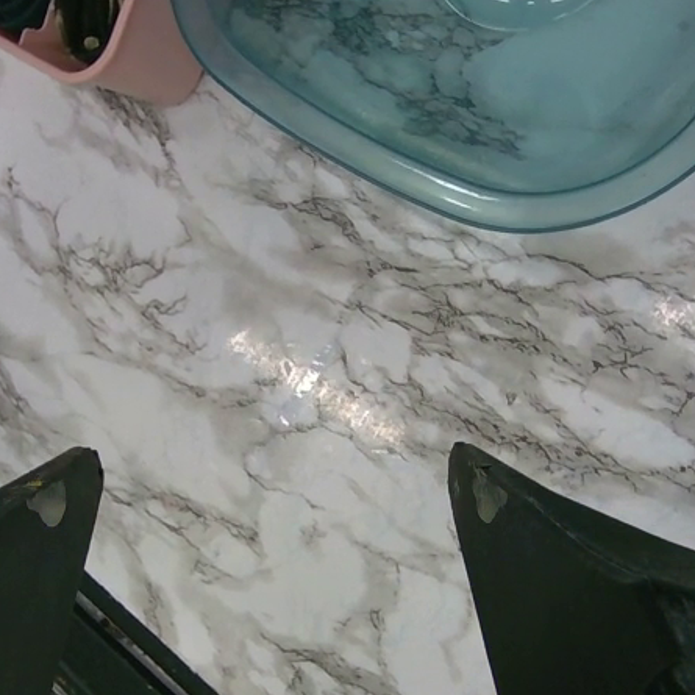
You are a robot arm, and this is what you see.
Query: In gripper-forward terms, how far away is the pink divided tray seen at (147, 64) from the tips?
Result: Roughly 241 mm.
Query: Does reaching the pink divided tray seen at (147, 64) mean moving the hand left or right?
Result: Should be left.
